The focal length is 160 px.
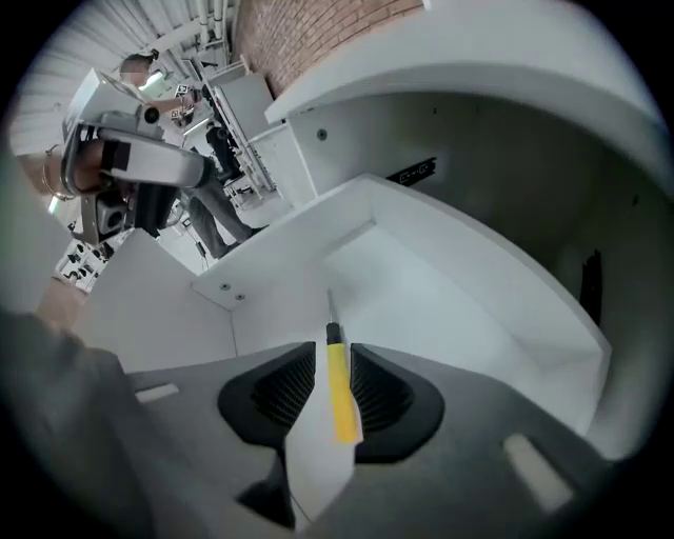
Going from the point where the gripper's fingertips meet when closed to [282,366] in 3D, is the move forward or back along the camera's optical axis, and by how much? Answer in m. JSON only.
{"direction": "back", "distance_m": 0.040}

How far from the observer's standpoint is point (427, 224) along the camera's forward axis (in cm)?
16.6

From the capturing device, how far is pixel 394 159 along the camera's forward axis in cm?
24.2

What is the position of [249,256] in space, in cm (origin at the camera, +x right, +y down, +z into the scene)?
(-11.8, -1.7, 20.6)

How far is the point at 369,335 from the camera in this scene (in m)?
0.168

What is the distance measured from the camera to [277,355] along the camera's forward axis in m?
0.075

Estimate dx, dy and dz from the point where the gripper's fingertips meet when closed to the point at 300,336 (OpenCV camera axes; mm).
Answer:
(-35, 32, 81)

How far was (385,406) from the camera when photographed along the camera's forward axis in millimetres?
66

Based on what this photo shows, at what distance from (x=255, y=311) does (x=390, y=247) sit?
0.226 m

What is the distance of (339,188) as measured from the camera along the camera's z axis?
21.5 centimetres

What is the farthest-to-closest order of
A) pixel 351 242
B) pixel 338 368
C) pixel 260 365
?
pixel 351 242 → pixel 338 368 → pixel 260 365

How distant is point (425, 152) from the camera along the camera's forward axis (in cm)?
25.6

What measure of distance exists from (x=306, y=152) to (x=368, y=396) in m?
0.261

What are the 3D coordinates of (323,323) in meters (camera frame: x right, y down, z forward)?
(-0.013, 0.068, 0.189)

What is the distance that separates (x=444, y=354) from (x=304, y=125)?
31.1 cm

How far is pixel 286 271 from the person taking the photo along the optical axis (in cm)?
24.6

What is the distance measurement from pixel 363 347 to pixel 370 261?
143 millimetres

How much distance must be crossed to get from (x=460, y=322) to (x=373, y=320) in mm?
100

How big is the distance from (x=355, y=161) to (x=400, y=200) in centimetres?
10.0

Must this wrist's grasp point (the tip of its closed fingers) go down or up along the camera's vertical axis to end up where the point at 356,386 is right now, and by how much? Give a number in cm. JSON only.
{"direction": "down", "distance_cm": 2.9}

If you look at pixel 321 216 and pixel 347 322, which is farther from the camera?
pixel 321 216

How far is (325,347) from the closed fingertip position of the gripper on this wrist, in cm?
7.5

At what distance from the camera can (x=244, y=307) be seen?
0.775 feet

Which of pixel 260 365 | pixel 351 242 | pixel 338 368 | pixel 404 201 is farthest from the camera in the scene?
pixel 351 242

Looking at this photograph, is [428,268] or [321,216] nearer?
[428,268]

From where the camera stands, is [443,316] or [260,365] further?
[443,316]

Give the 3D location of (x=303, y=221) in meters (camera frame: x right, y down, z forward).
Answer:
(-0.042, -0.066, 0.215)
